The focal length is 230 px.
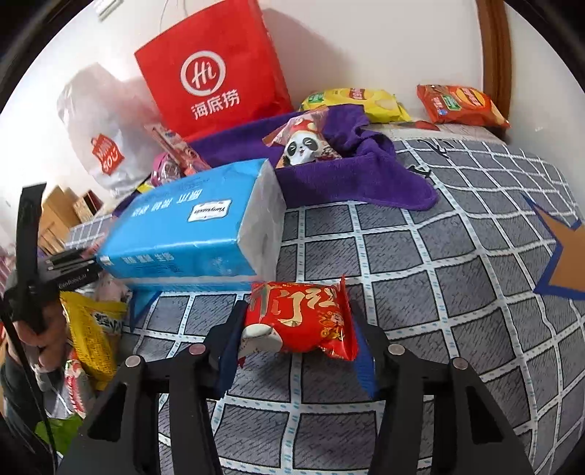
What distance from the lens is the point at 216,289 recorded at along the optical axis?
0.496 ft

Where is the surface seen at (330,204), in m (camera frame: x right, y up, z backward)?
(0.028, 0.039, -0.191)

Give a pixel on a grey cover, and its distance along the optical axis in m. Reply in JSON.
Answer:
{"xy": [456, 274], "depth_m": 0.117}

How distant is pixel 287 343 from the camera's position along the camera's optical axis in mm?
97

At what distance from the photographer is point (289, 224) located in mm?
186

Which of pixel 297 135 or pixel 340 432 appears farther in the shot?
pixel 297 135

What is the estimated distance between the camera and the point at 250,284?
0.446ft

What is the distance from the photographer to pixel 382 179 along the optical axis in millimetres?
165

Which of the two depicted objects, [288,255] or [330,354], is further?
[288,255]

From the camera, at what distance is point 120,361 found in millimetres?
126

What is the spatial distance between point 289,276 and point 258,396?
80mm

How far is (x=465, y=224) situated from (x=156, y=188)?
264 mm

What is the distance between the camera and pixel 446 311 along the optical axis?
0.349 feet

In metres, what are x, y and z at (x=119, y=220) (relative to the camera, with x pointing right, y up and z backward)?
(-0.165, 0.027, -0.160)

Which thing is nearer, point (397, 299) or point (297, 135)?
point (397, 299)

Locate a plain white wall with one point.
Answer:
(384, 48)

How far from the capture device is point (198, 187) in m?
0.144

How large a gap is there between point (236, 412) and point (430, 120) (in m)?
0.469

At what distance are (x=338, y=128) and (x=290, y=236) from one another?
0.619 feet
